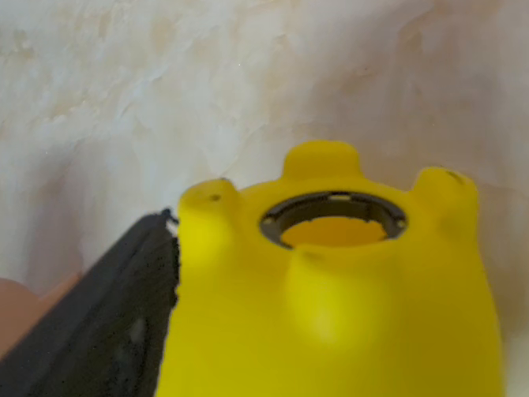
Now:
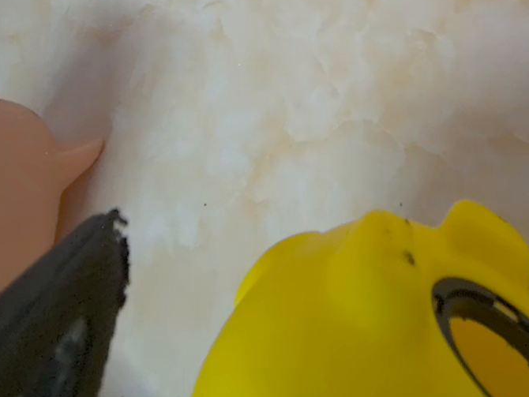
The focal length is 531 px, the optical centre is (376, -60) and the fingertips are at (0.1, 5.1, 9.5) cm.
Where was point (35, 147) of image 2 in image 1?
[14, 303]
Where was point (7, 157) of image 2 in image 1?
out of view
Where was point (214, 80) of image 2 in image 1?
[147, 168]
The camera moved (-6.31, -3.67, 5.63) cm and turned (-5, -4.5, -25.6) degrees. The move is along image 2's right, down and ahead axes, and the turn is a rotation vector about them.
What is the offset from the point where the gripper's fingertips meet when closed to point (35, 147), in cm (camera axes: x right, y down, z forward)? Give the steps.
Same point in image 1: (14, 303)
Lens distortion: small, but non-square pixels can throw off triangulation
Depth by eye ≈ 26.8 cm
Right of the camera ≈ -17.2 cm
Down from the camera ≈ 9.8 cm
From the fingertips = (right, down, depth) - fingertips = (-17.2, 9.8, 26.8) - (0.1, 5.1, 9.5) = (-17.3, 4.7, 17.3) cm
If I closed now, would that point be between the fingertips? no
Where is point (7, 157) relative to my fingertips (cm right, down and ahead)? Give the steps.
Same point in image 1: out of view, so can't triangulate
Depth by eye ≈ 25.2 cm
Right of the camera ≈ -17.5 cm
Down from the camera ≈ 9.7 cm
From the fingertips = (right, down, depth) - fingertips = (-17.5, 9.7, 25.2) - (0.1, 5.1, 9.5) = (-17.6, 4.6, 15.7) cm
If I closed now, would that point be between the fingertips? no
